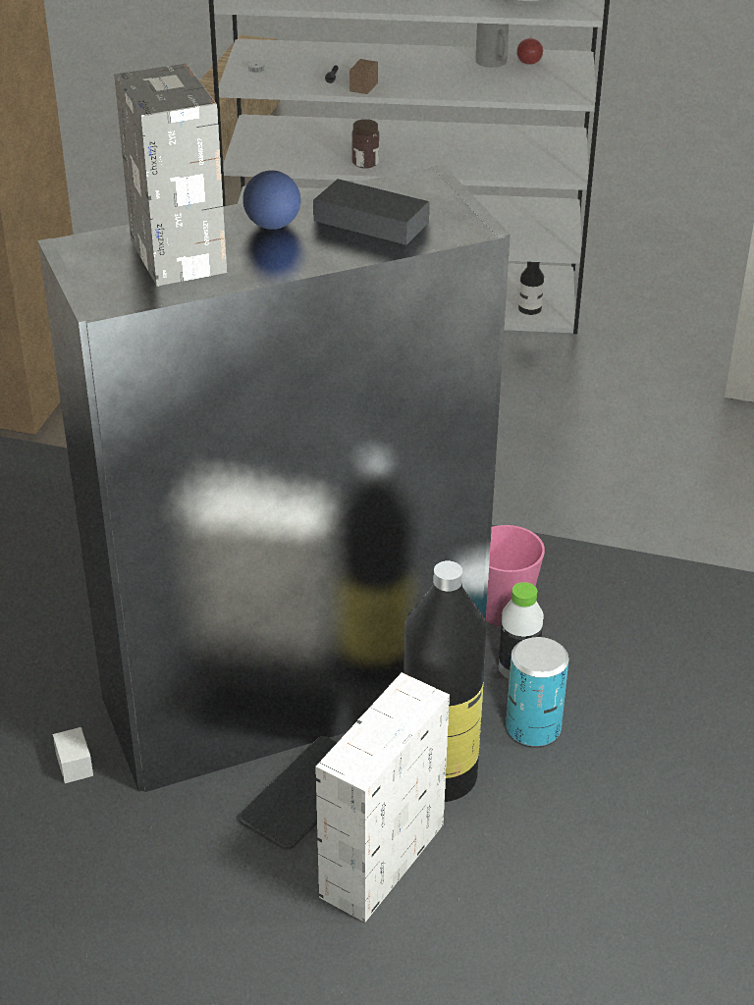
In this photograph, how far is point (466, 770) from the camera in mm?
1833

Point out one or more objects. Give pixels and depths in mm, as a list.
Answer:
- box [381,795]: 1630 mm
- block [73,755]: 1857 mm

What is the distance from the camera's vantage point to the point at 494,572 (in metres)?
2.011

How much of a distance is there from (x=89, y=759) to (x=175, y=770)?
0.099m

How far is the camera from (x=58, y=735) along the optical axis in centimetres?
188.1

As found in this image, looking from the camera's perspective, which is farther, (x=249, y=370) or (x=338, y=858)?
(x=338, y=858)

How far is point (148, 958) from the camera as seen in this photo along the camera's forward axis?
5.520 ft

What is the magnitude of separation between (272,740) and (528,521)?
152.5cm

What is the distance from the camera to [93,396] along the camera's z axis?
4.985ft

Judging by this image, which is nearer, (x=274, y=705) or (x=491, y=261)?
(x=491, y=261)

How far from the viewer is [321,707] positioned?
74.41 inches

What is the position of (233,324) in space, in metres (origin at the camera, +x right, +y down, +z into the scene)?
(-0.135, -0.168, 1.528)

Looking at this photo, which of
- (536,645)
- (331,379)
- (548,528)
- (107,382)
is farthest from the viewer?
(548,528)

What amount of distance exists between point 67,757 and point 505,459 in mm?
1801

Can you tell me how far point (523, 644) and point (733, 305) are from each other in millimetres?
2326

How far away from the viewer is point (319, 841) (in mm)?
1684

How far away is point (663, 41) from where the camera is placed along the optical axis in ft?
17.279

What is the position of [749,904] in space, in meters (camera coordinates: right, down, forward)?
(0.399, 0.431, 1.740)
